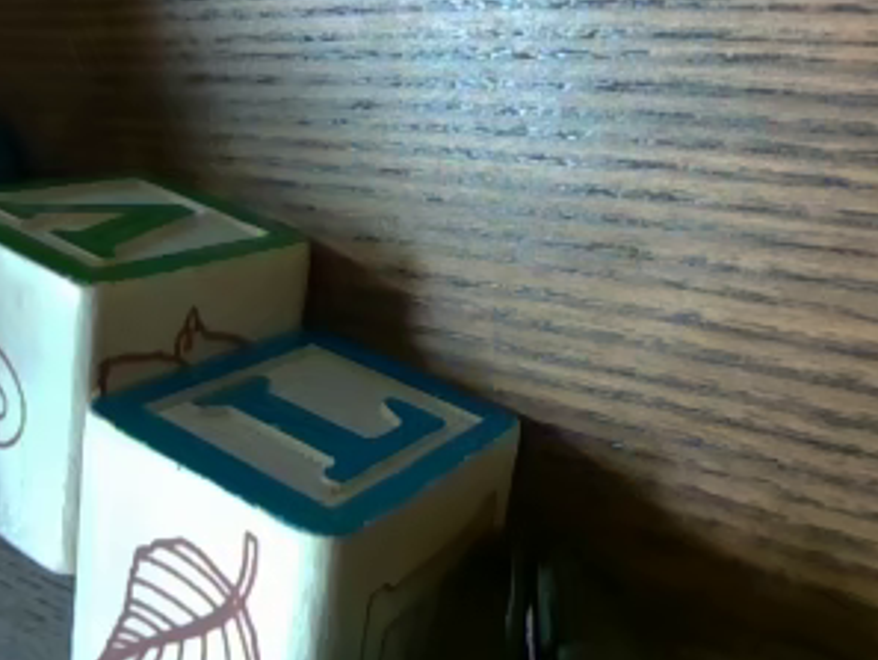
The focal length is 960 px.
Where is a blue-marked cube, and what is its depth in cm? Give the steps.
Pixel: (294, 472)
Edges: (81, 537), (459, 557)
Size in pixels = √((459 - 81)² + (557 - 537)²) = 379 px
True size ≈ 3.4 cm
Depth = focal length · true size / size in pixels = 960 · 3.4 / 379 = 8.6 cm
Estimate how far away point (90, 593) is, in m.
0.088
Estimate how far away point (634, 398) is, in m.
0.091
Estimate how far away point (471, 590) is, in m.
0.077
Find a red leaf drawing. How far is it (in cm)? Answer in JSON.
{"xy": [181, 640], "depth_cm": 8.2}
